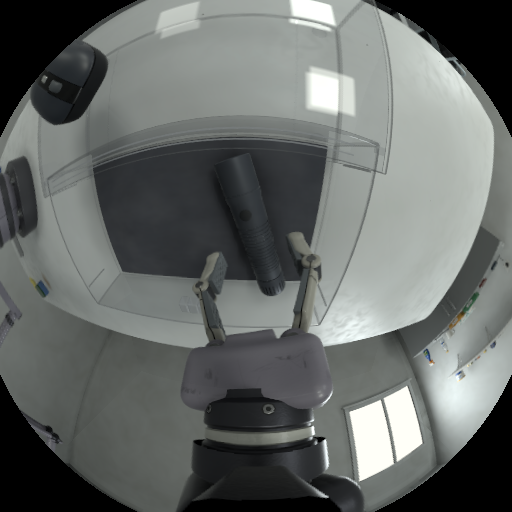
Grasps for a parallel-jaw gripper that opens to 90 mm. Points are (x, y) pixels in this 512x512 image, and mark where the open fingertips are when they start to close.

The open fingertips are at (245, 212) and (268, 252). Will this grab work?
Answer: No

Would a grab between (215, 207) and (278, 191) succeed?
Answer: Yes

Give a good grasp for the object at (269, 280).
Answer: [[232, 236], [280, 223]]

